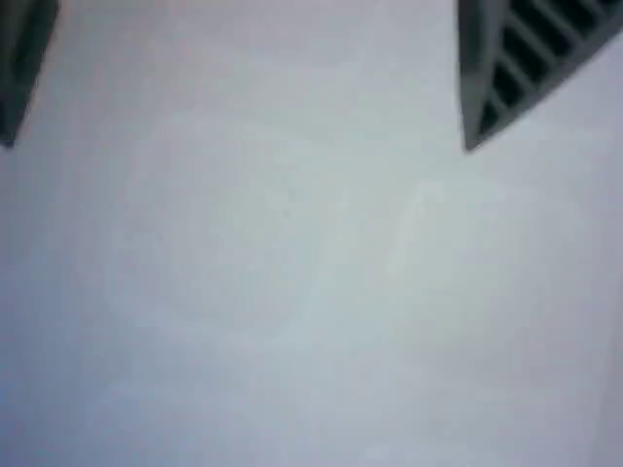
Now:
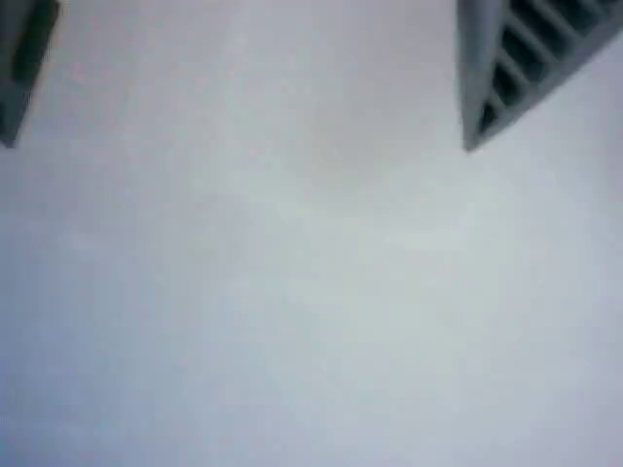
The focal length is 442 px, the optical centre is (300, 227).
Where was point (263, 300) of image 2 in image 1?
[338, 236]
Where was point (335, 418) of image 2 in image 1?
[387, 314]
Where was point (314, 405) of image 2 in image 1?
[374, 305]
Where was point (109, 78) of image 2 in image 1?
[209, 57]
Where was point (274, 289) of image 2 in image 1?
[345, 228]
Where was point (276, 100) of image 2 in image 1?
[346, 62]
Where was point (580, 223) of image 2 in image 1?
[615, 160]
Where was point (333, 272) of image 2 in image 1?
[390, 214]
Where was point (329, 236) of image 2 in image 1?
[388, 185]
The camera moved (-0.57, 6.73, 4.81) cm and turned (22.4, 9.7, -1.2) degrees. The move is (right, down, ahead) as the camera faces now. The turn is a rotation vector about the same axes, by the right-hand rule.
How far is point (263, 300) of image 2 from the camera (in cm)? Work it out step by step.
Match in image 1: (338, 236)
Lens distortion: small
With the camera's turn undone = (338, 236) rotated by (-22.4, -9.7, 1.2) degrees = (260, 420)
Parallax in y = 420 - 300 = 120 px
Pixels from centre = 420 - 227 = 193 px
Depth = (focal length × move down - pixels from centre × move ahead) / parallax = (442 × 6.73 - 193 × 4.81) / 120 = (2974.66 - 928.33) / 120 = 2046.33 / 120 = 17.1 cm
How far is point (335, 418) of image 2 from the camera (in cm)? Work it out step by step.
Match in image 1: (387, 314)
Lens distortion: small
With the camera's turn undone = (387, 314) rotated by (-22.4, -9.7, 1.2) degrees = (314, 517)
Parallax in y = 517 - 418 = 99 px
Pixels from centre = 517 - 227 = 290 px
Depth = (focal length × move down - pixels from centre × move ahead) / parallax = (442 × 6.73 - 290 × 4.81) / 99 = (2974.66 - 1394.9) / 99 = 1579.76 / 99 = 16.0 cm
